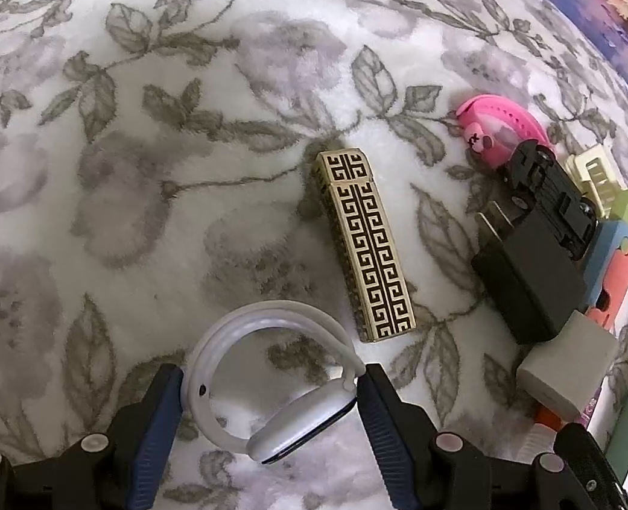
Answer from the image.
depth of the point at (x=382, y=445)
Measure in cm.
9.3 cm.
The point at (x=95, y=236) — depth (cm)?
13.7 cm.
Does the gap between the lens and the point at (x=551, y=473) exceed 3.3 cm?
Yep.
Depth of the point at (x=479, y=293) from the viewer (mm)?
170 mm.
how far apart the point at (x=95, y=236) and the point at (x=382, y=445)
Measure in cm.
13.6 cm.
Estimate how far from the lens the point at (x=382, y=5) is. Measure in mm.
211 mm.
